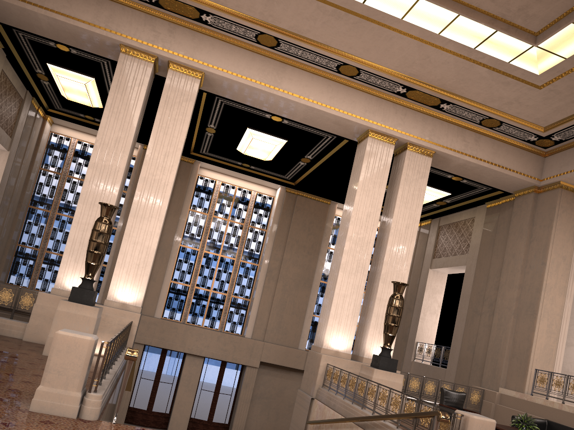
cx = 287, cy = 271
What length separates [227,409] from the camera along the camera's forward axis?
17399 millimetres

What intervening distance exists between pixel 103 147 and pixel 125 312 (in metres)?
3.45

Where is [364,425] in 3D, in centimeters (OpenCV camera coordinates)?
(129, 258, 825)

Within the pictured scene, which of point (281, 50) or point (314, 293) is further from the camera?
point (314, 293)

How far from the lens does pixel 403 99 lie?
38.6 ft

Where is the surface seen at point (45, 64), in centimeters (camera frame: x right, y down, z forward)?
(-619, -531, 1265)

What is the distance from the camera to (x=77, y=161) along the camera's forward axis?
17.0 metres

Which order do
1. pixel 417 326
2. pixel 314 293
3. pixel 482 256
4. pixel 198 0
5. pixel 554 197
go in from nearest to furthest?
1. pixel 198 0
2. pixel 554 197
3. pixel 482 256
4. pixel 417 326
5. pixel 314 293

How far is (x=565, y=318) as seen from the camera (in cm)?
1292

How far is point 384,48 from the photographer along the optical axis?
10.1m

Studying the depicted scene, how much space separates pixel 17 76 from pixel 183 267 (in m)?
7.61

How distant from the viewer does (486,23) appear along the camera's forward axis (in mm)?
8682

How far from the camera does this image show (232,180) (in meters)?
18.3

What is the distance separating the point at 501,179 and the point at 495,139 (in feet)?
3.59

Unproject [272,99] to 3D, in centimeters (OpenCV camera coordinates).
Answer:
(-33, -395, 1130)

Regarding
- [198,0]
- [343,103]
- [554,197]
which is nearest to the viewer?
[198,0]

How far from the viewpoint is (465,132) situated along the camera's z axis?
12.2 meters

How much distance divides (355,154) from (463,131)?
2.82 meters

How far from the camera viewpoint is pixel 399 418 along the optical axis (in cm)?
687

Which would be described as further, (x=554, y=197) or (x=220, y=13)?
(x=554, y=197)

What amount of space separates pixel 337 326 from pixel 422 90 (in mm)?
5675

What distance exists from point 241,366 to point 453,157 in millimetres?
10038

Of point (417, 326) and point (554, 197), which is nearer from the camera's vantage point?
point (554, 197)
